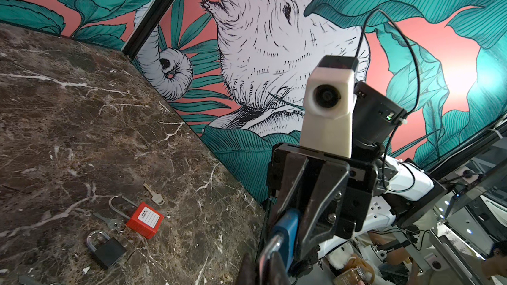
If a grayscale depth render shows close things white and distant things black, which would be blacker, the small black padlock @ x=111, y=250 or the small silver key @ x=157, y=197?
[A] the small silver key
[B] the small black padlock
[A] the small silver key
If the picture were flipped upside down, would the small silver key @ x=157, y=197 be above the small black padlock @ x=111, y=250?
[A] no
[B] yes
[A] no
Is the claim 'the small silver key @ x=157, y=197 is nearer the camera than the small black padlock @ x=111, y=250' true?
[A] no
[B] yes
[A] no
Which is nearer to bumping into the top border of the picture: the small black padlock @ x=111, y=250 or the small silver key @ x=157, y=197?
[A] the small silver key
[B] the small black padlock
[A] the small silver key
